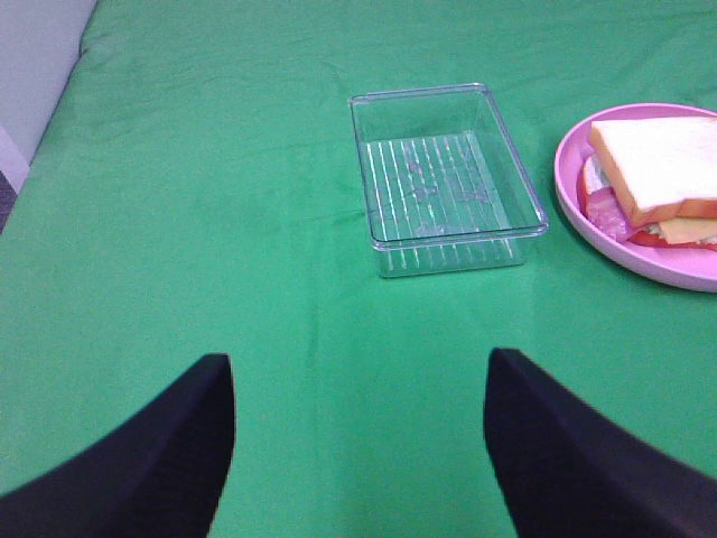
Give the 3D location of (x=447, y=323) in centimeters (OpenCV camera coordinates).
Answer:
(6.8, 5.9, 41.4)

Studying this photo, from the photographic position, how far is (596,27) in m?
0.69

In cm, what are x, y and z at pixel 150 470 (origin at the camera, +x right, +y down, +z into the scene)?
(-2.8, 3.1, 7.6)

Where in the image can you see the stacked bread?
(654, 165)

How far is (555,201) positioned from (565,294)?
0.10 meters

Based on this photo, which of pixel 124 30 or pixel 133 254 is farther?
pixel 124 30

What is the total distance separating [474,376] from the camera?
0.39 m

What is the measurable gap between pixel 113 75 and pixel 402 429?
529 millimetres

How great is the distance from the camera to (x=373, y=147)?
0.55 meters

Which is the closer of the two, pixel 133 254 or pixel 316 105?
pixel 133 254

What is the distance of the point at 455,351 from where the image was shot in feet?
1.31

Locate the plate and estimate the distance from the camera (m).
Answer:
[587,212], 0.460 m

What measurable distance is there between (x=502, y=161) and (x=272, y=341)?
0.25 m

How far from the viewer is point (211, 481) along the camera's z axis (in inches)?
4.07

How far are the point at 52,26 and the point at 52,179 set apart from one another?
211 millimetres

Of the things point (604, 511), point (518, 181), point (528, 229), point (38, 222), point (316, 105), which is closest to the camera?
point (604, 511)

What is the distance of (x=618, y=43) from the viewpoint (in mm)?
662

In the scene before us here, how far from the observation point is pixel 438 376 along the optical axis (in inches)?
15.21

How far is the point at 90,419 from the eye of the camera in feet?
1.23
